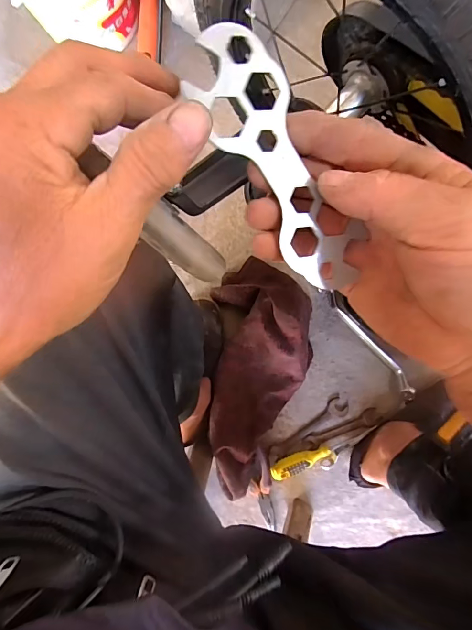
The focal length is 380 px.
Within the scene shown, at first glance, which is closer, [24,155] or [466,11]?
[24,155]

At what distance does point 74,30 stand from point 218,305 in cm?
51.3

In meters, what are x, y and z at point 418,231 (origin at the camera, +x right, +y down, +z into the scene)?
(0.072, -0.033, 0.151)

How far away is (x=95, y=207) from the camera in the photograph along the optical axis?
0.424 feet

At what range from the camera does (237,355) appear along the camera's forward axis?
65.9cm

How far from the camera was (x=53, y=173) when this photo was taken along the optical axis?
12.9cm

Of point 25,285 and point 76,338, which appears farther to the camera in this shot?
point 76,338

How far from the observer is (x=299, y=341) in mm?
630

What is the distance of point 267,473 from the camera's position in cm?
67.4

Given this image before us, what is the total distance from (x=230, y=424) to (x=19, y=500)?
35.8cm

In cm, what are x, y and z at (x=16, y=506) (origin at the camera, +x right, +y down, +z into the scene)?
(-17.6, 15.3, 30.6)

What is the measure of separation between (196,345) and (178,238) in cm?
40.8

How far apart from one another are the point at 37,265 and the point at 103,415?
0.227m

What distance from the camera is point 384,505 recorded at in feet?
2.217

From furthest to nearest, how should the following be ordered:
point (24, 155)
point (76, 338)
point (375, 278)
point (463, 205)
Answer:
point (76, 338)
point (375, 278)
point (463, 205)
point (24, 155)

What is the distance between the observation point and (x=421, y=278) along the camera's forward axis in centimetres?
15.7

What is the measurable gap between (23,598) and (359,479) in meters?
0.519

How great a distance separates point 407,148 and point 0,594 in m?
0.344

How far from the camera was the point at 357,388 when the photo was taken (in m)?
0.689

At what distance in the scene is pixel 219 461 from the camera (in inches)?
24.95

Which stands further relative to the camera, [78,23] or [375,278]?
[78,23]

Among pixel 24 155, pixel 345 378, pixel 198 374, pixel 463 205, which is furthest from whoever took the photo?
pixel 345 378

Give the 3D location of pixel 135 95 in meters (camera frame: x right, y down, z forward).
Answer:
(-0.039, -0.085, 0.149)
